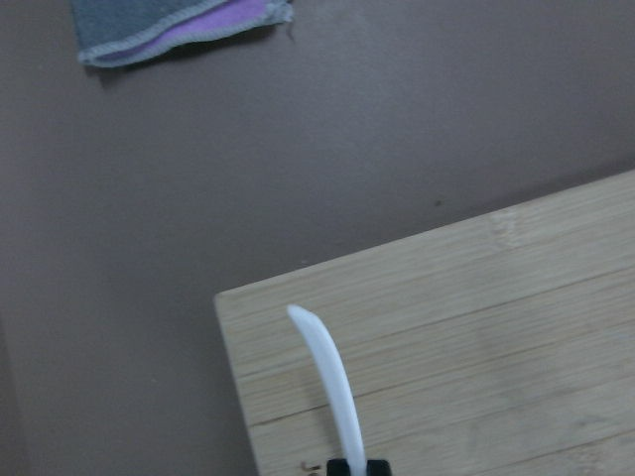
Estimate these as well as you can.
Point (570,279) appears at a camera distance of 21.1 cm.
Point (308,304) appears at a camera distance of 22.0 cm.
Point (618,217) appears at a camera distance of 21.3 cm.
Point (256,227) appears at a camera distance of 24.4 cm.
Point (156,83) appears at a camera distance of 25.9 cm.
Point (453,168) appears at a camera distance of 23.9 cm.
